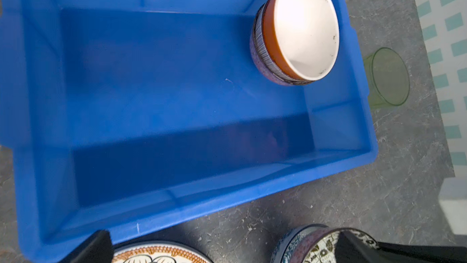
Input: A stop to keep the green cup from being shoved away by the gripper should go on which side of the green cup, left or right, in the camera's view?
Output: right
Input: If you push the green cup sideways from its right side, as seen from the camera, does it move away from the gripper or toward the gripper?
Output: toward the gripper
